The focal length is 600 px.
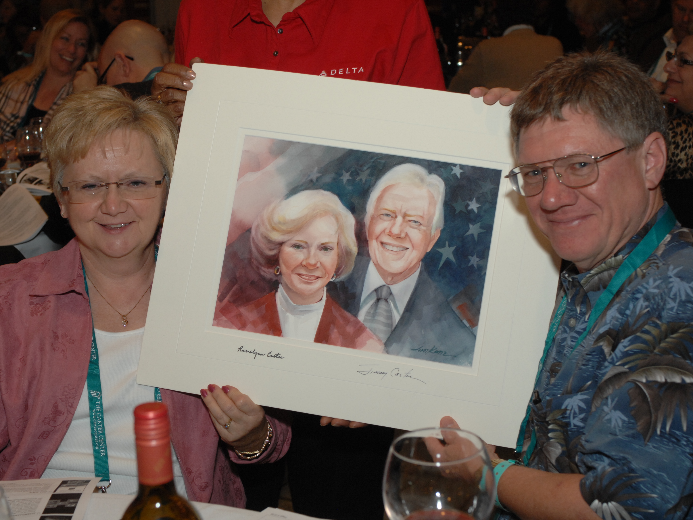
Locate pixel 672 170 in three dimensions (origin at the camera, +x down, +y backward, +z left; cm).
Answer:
(-58, -397, -214)

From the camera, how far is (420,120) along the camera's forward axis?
164 centimetres

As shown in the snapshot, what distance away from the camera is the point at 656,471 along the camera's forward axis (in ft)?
3.68

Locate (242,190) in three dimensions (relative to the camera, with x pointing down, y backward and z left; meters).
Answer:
(-0.20, -1.71, 0.30)

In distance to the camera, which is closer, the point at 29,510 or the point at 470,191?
the point at 29,510

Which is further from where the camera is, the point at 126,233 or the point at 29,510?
the point at 126,233

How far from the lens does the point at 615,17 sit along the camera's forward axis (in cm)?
592

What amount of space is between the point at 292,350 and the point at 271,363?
0.22 ft

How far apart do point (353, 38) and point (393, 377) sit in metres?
1.37

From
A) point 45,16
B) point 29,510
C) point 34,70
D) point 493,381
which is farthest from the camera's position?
point 45,16

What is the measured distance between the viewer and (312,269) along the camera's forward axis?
170 centimetres

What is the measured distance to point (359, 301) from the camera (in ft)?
5.46

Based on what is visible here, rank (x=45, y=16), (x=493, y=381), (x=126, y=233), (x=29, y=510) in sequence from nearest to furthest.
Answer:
(x=29, y=510)
(x=493, y=381)
(x=126, y=233)
(x=45, y=16)

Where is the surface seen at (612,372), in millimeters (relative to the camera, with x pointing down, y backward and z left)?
(230, -1246, -548)

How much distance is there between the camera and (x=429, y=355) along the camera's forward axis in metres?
1.61

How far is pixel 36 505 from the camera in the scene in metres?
1.30

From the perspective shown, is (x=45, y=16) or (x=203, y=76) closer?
(x=203, y=76)

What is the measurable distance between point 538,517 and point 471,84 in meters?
4.43

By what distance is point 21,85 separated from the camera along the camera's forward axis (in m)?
5.43

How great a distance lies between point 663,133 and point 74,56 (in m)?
5.33

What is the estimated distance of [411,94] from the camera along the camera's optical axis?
1636 mm

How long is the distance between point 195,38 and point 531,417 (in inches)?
73.1

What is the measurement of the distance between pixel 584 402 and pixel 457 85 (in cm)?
442
